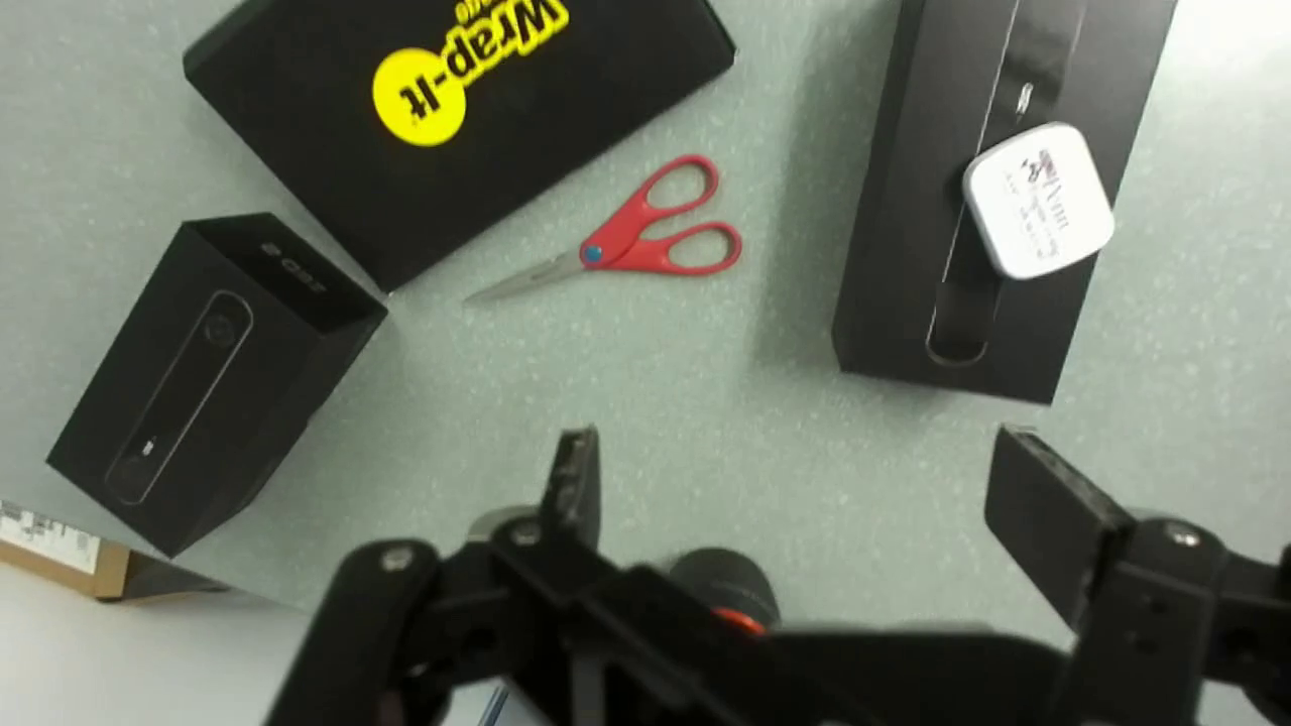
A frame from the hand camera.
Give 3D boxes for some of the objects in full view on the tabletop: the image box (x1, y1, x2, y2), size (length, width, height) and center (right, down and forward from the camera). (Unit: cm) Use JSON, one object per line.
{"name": "black box", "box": [47, 214, 385, 556], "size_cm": [19.9, 10.8, 7.9], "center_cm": [-26.4, 1.2, 47.4]}

